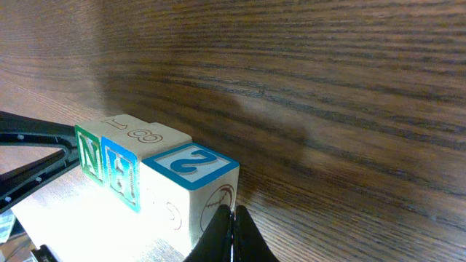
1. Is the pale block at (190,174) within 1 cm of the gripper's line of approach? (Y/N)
N
